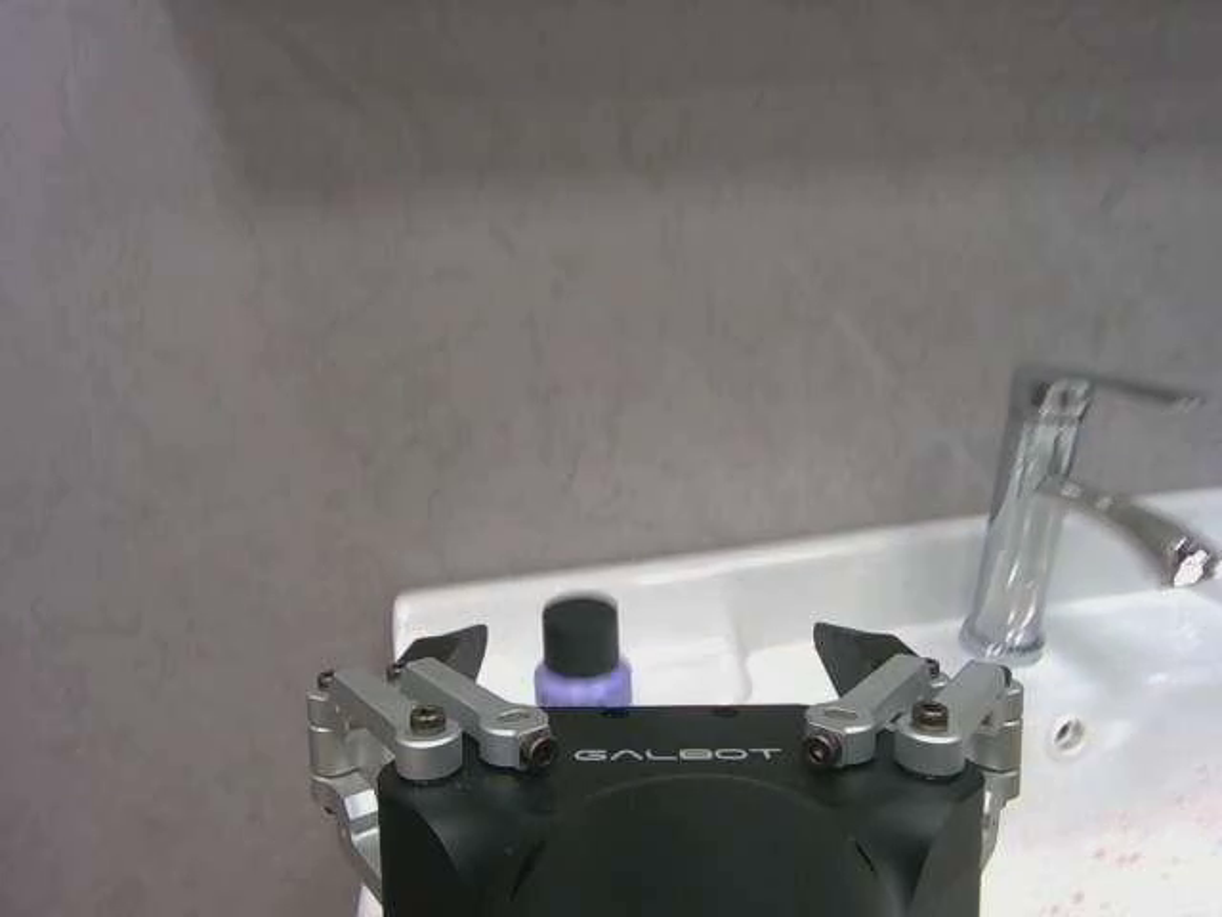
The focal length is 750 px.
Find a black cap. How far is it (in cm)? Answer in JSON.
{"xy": [579, 650], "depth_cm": 32.5}
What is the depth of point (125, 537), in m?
0.44
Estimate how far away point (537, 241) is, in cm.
43.8
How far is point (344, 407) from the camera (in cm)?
44.4
